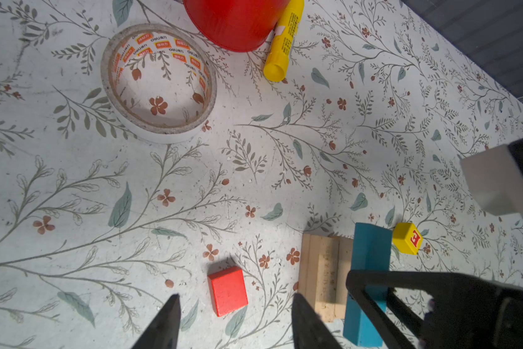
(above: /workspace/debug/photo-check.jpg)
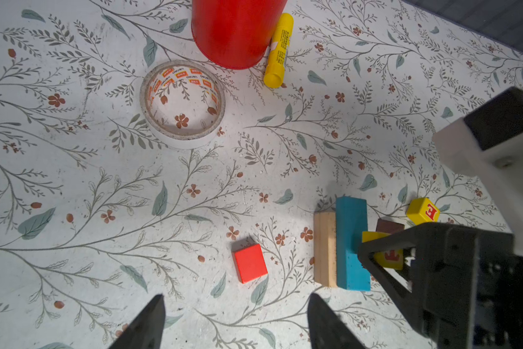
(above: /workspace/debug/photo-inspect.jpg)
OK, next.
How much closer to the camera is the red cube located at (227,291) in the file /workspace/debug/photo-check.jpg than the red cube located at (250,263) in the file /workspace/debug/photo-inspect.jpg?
3.6 centimeters
